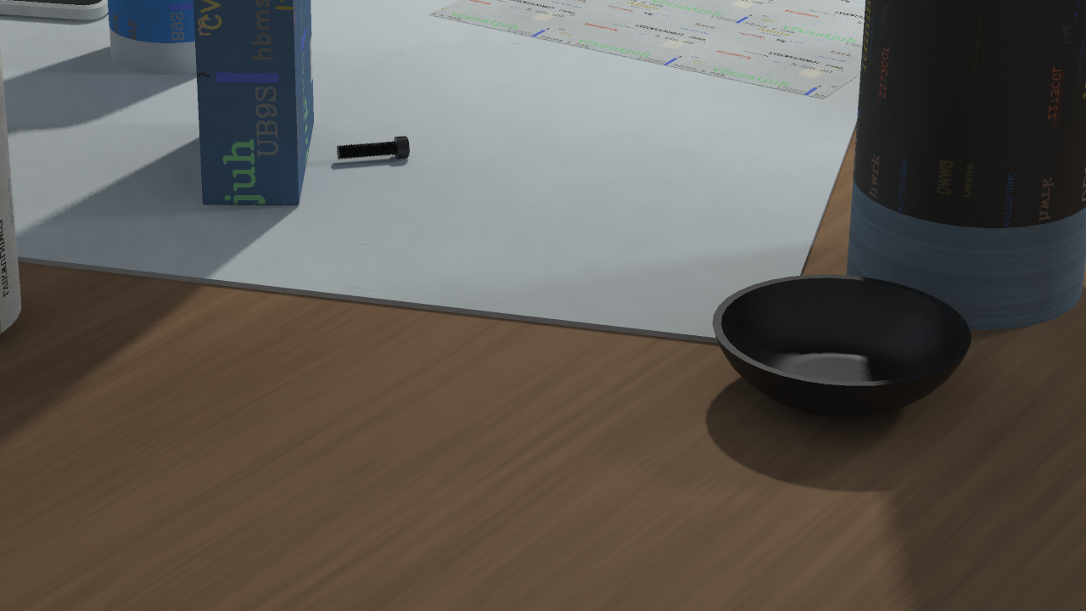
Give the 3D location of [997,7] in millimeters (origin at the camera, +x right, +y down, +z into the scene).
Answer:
(155, -102, 863)

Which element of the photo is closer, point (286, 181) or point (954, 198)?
point (954, 198)

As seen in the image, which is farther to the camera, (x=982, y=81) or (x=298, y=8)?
(x=298, y=8)

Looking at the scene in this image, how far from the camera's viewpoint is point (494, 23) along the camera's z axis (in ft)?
3.971

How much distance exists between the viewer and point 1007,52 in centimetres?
87.0

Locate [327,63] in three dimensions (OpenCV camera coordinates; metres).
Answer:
(-0.099, -0.111, 1.157)

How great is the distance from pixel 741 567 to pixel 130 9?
0.491 meters

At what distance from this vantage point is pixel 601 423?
33.27 inches

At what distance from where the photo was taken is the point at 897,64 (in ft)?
2.920

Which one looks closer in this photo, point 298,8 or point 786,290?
point 786,290

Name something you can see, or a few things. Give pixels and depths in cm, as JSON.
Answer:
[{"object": "bolt", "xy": [376, 149], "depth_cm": 104.6}]

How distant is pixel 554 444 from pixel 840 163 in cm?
27.4

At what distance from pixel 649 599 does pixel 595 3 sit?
21.55 inches

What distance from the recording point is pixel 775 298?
35.10 inches

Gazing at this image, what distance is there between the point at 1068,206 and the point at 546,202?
0.703 feet

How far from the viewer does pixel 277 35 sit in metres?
0.974

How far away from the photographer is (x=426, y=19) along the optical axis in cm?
121.4

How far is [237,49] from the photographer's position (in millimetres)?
976
